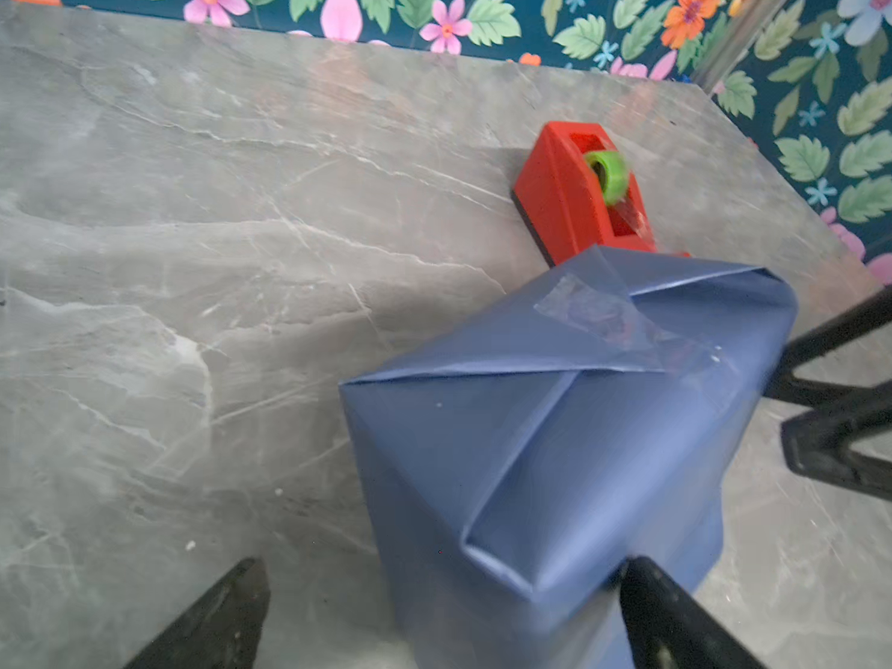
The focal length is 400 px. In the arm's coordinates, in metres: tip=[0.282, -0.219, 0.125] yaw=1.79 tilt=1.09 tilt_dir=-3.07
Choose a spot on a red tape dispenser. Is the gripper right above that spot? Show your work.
Red tape dispenser: at (576, 192)
Where the gripper would land: (375, 617)
Gap right in the picture ≈ 0.117 m
Gap up in the picture ≈ 0.251 m
Picture right, in the arm's axes = (cos(yaw), sin(yaw)) = (cos(1.79), sin(1.79)) = (-0.217, 0.976)
Picture up, in the arm's axes = (-sin(yaw), cos(yaw)) = (-0.976, -0.217)
Move = gap right × picture right + gap up × picture up = 0.117 × (-0.217, 0.976) + 0.251 × (-0.976, -0.217) = (-0.270, 0.060) m
New position = tip + move = (0.282, -0.219) + (-0.270, 0.060) = (0.012, -0.159) m
Distance to move = √((-0.270)² + 0.060²) = 0.277 m
Lined up (within 0.02 m)? 0.277 ≥ 0.02, so no
